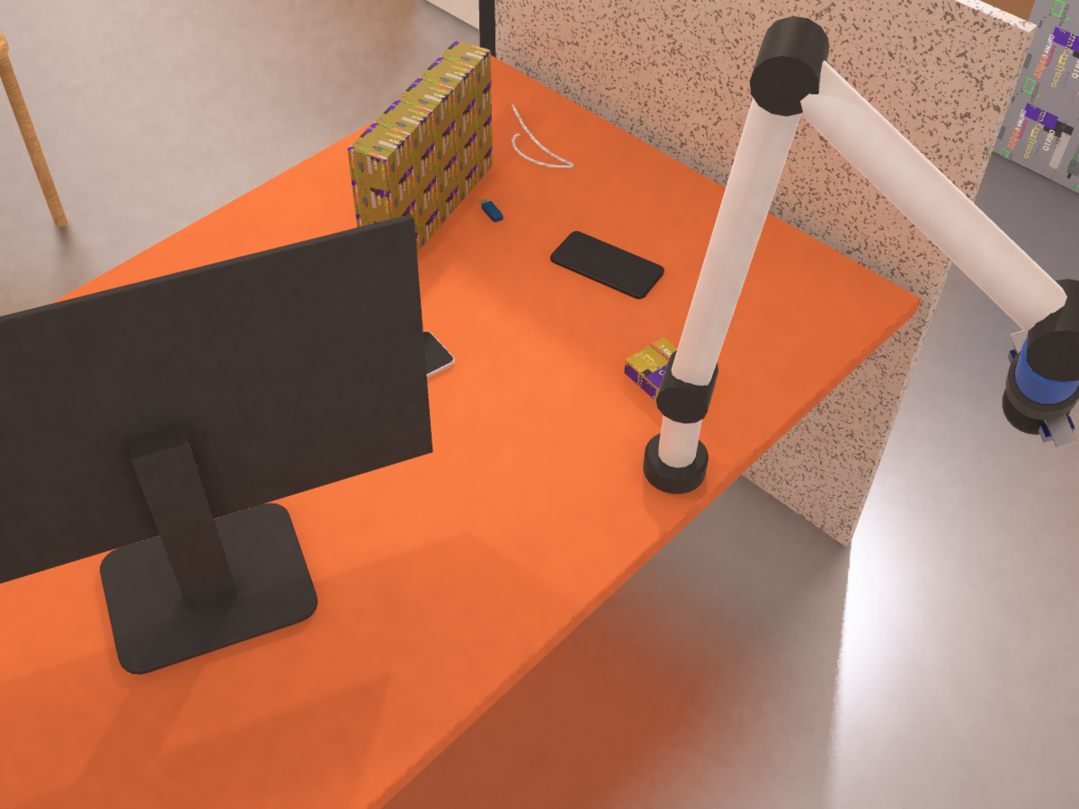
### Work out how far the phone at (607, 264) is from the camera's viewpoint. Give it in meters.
1.74 m.

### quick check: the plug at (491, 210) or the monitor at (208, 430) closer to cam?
The monitor.

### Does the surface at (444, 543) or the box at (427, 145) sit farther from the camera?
The box at (427, 145).

